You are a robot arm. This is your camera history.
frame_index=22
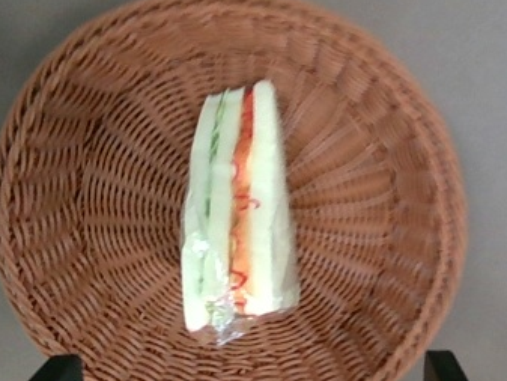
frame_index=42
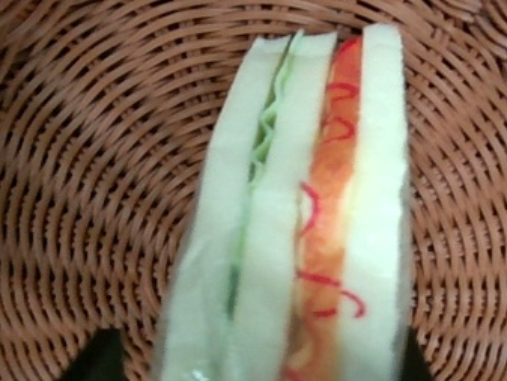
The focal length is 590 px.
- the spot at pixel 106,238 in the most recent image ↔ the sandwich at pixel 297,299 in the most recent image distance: 10 cm
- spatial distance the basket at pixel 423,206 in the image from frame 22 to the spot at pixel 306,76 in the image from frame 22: 11 cm
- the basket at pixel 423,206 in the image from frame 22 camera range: 36 cm
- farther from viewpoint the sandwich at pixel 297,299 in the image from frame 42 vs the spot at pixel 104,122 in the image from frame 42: The spot at pixel 104,122 in the image from frame 42
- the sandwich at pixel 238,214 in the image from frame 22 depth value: 33 cm
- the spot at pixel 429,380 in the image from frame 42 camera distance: 12 cm
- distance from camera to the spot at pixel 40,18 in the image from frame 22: 40 cm
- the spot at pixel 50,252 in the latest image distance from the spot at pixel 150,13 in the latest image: 9 cm
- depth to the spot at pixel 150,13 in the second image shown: 19 cm
